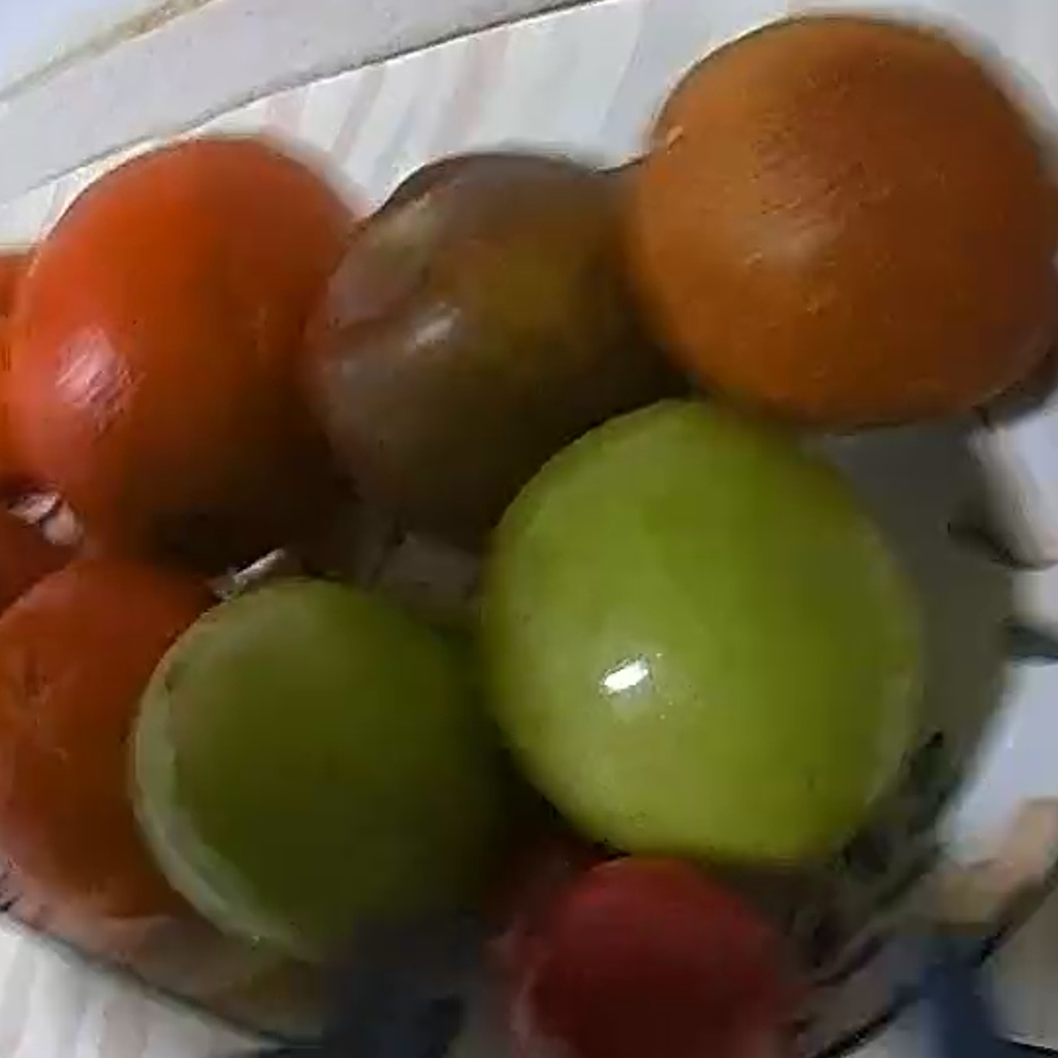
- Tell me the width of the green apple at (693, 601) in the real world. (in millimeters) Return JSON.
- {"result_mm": 53}
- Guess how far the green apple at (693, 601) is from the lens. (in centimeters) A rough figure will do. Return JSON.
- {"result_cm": 13}
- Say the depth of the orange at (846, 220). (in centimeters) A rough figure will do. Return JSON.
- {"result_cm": 12}
